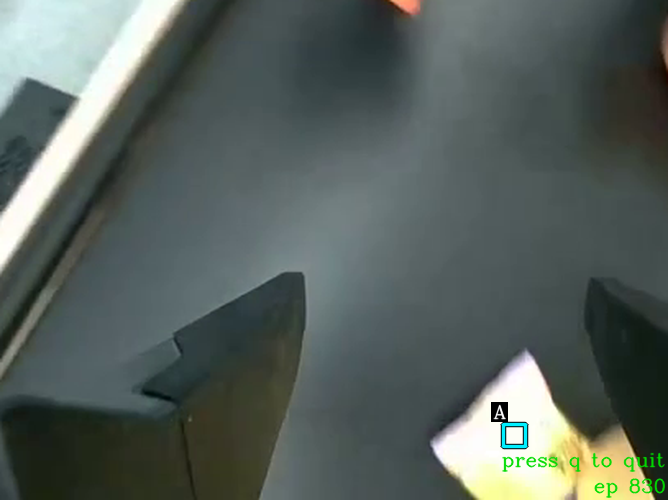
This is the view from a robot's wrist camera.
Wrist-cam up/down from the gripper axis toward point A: down
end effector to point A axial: 0.142 meters
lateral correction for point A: right by 0.055 meters
